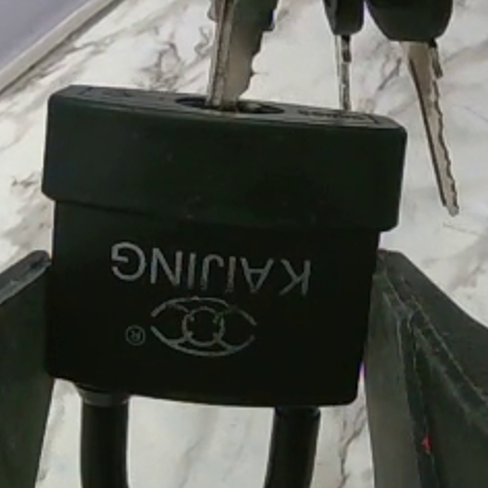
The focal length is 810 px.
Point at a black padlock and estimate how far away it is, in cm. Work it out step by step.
Pixel: (216, 232)
Opposite edges: (54, 235), (373, 266)
Size in pixels = √((373 − 54)² + (266 − 235)²) = 321 px
True size ≈ 5.0 cm
Distance = focal length × true size / size in pixels = 810 × 5.0 / 321 = 12.6 cm
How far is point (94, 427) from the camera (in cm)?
13.8
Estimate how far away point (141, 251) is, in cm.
12.6
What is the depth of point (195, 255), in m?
0.12
